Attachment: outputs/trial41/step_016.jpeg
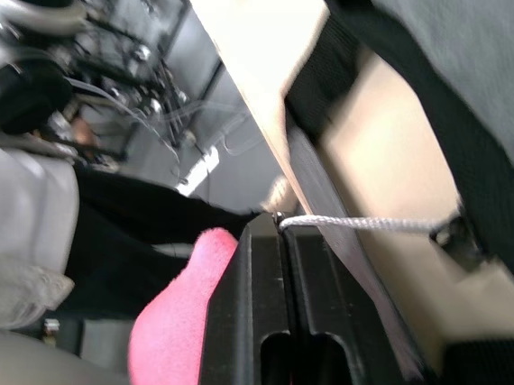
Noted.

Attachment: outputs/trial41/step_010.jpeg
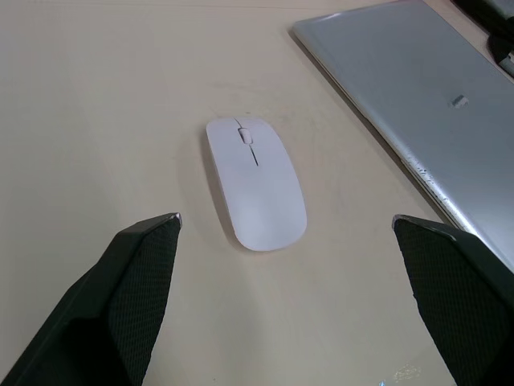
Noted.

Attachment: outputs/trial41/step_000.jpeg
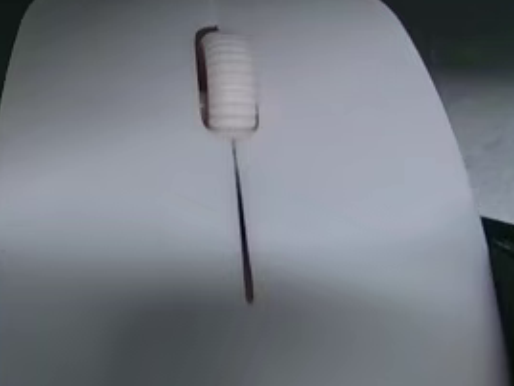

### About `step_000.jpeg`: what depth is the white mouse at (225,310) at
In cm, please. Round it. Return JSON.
{"estimate_cm": 8}

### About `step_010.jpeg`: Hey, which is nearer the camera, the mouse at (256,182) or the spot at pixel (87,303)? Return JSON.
{"estimate": "spot at pixel (87,303)"}

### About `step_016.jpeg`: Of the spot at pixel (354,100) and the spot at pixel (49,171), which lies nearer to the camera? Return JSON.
{"estimate": "spot at pixel (354,100)"}

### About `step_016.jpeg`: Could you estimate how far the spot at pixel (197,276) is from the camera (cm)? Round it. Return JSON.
{"estimate_cm": 10}

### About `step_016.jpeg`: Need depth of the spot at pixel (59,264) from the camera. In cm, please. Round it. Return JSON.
{"estimate_cm": 62}

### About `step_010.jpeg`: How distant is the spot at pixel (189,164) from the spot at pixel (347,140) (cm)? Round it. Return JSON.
{"estimate_cm": 14}

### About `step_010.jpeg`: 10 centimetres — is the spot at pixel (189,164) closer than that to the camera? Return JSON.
{"estimate": false}

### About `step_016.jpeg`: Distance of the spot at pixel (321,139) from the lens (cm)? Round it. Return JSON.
{"estimate_cm": 15}

